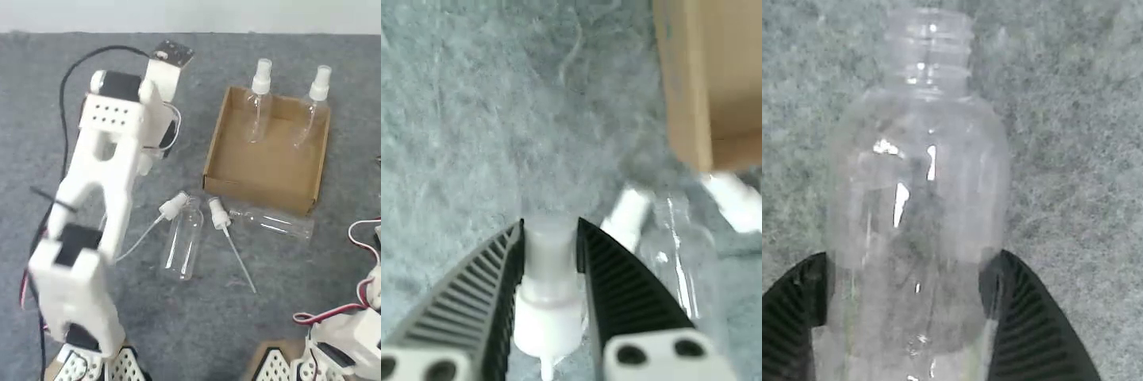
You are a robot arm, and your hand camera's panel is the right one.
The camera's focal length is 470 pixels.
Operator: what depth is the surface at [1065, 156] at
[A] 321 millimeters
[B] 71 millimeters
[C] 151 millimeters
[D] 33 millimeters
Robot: [C]
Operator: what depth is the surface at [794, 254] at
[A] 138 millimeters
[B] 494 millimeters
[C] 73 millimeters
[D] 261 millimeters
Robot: [A]
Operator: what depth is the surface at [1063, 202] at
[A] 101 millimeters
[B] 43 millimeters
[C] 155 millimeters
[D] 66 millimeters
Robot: [C]
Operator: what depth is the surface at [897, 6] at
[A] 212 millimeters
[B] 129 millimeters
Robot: [B]
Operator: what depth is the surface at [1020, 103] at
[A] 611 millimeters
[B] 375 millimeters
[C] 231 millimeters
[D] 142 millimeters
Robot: [D]
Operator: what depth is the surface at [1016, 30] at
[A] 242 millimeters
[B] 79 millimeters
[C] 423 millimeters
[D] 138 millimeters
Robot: [D]
